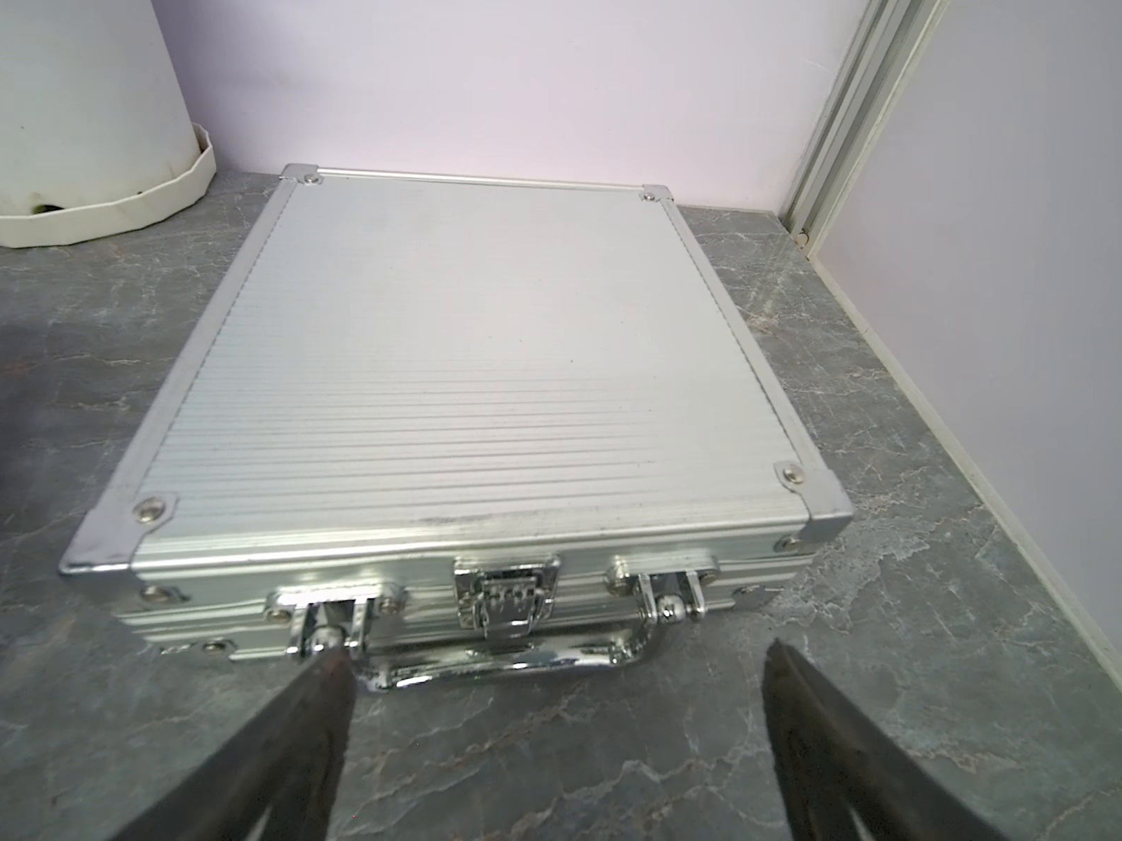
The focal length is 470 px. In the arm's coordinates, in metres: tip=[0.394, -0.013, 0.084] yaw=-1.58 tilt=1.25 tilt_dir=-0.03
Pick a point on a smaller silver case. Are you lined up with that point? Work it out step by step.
Smaller silver case: pixel (461, 378)
Where the gripper would land if it went straight down: (538, 761)
Offset right in the image ≈ -0.033 m
Offset up in the image ≈ 0.090 m
Image right, in the arm's axes = (cos(yaw), sin(yaw)) = (cos(-1.58), sin(-1.58)) = (-0.009, -1.000)
Image up, in the arm's axes = (-sin(yaw), cos(yaw)) = (1.000, -0.009)
Move = offset right · image right + offset up · image up = -0.033 · (-0.009, -1.000) + 0.090 · (1.000, -0.009) = (0.090, 0.032) m
Target = tip + move = (0.394, -0.013) + (0.090, 0.032) = (0.484, 0.019) m
Distance to move = √(0.090² + 0.032²) = 0.096 m
Lined up (within 0.02 m)? 0.096 ≥ 0.02, so no
